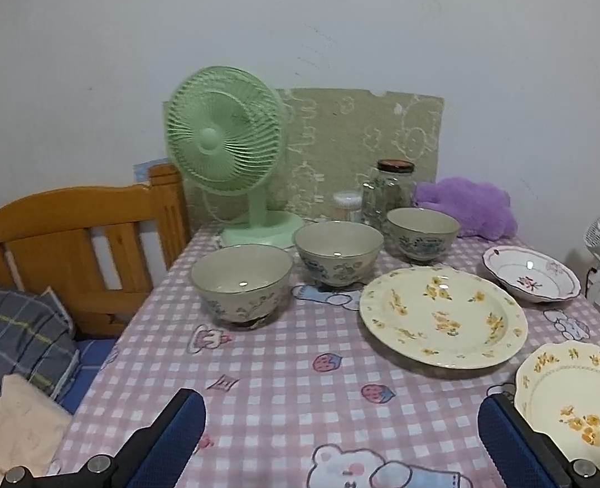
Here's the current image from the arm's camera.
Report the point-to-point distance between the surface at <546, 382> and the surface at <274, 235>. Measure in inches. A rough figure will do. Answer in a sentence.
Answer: That's roughly 19 inches.
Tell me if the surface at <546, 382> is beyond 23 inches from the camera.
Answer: no
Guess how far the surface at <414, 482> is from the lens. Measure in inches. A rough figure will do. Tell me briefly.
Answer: Approximately 8 inches.
